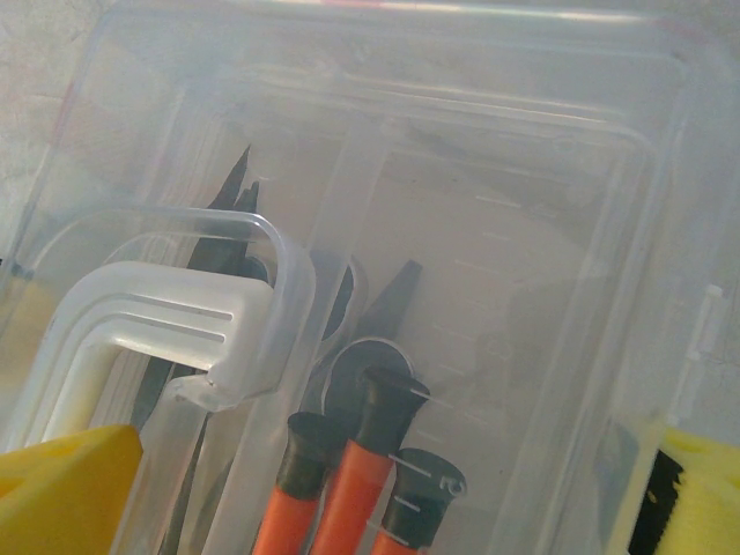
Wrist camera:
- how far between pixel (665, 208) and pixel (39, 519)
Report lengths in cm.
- 19.8 cm
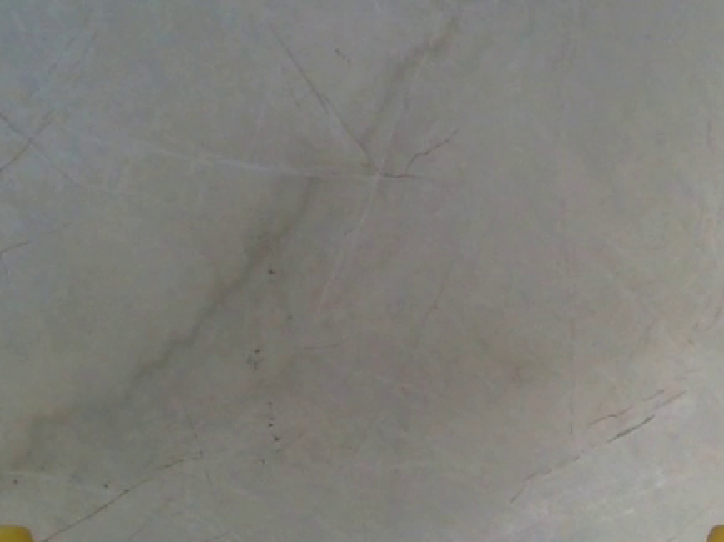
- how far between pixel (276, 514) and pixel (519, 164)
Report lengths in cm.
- 7.5 cm
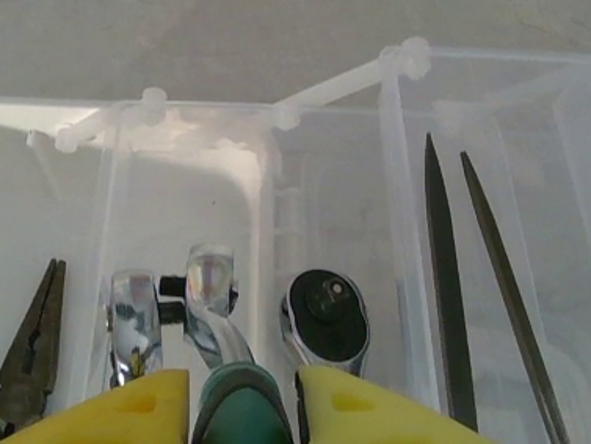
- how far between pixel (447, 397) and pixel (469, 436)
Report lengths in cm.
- 8.8 cm
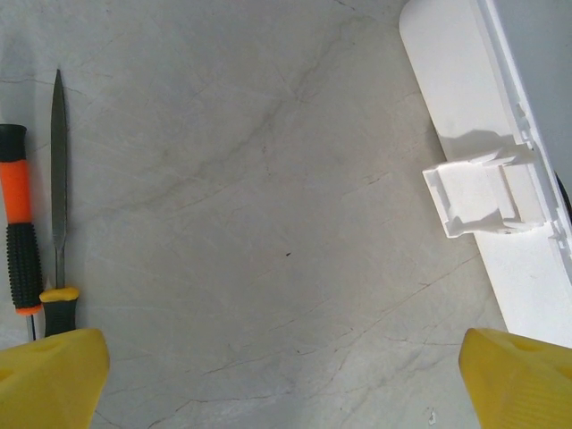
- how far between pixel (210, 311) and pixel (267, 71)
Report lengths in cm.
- 14.6 cm
